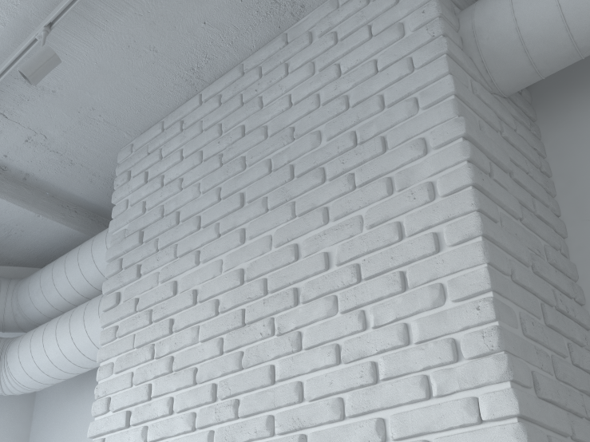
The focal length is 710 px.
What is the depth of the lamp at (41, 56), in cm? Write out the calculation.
Edge pixels: (50, 25), (21, 74)
Real size ≈ 21.0 cm
Size in the image = sqrt((50 - 21)^2 + (74 - 25)^2) = 57 px
Depth = focal length * real size / size in the image = 710 * 21.0 / 57 = 261.6 cm
